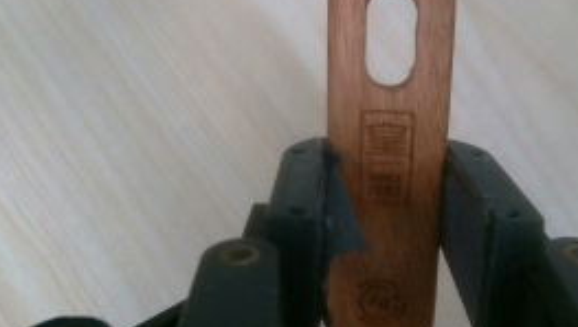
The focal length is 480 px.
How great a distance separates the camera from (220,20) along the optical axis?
185 mm

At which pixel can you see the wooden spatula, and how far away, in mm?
(390,154), 88 mm

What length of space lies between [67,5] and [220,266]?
167 millimetres

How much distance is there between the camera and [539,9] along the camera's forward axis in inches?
6.65

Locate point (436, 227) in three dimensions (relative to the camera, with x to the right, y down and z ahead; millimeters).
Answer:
(28, 12, 89)

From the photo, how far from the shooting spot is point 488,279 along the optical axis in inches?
2.80

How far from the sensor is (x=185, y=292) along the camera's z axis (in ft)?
0.594

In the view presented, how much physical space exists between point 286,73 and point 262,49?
1.3cm

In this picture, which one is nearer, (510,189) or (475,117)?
(510,189)

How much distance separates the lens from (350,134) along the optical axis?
0.088 metres

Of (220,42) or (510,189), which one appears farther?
(220,42)

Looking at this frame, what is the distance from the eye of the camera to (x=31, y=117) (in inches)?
7.61

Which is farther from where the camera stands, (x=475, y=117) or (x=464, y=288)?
(x=475, y=117)

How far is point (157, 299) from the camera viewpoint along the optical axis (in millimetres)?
182

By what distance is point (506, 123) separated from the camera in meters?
0.168

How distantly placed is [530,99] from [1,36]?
0.206 meters

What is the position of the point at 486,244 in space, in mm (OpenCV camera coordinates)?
(30, 12, 71)

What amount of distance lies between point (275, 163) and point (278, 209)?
10.6 cm
